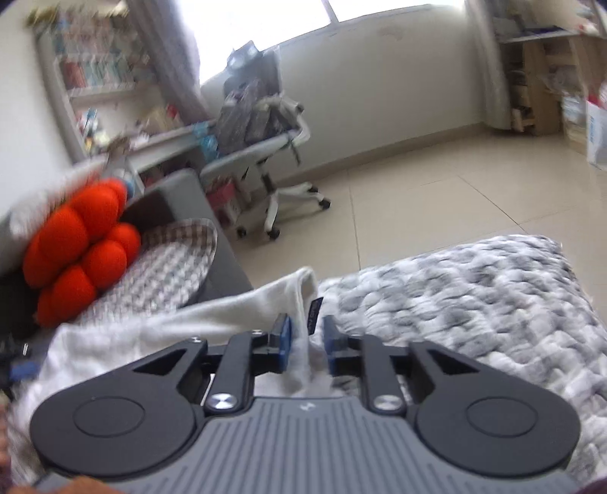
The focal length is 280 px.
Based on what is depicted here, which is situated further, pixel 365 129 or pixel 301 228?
pixel 365 129

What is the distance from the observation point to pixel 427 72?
157.3 cm

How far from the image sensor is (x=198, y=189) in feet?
2.585

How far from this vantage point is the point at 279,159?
6.477 ft

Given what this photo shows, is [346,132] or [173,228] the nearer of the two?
[173,228]

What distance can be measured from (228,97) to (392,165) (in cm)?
111.3

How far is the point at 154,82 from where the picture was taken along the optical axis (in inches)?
63.43

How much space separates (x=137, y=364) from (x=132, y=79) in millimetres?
2135

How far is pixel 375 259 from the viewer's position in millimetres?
958

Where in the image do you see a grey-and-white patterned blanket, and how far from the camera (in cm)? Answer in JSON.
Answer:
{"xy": [474, 304], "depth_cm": 15.1}

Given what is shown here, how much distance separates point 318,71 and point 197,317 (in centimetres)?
199.6

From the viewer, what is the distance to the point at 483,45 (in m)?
1.231

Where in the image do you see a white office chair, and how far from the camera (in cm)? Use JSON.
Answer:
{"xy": [273, 151], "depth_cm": 129.3}

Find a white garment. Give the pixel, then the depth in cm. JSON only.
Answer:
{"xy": [189, 323], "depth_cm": 20.0}

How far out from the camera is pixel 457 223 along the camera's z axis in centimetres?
93.6

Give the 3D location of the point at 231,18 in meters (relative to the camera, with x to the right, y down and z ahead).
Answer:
(-0.553, -1.764, 1.529)

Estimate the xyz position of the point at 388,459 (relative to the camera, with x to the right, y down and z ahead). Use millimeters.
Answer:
(15, 37, 39)

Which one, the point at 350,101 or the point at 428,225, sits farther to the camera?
the point at 350,101

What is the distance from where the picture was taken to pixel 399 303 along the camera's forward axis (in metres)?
0.177

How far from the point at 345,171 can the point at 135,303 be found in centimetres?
176.9
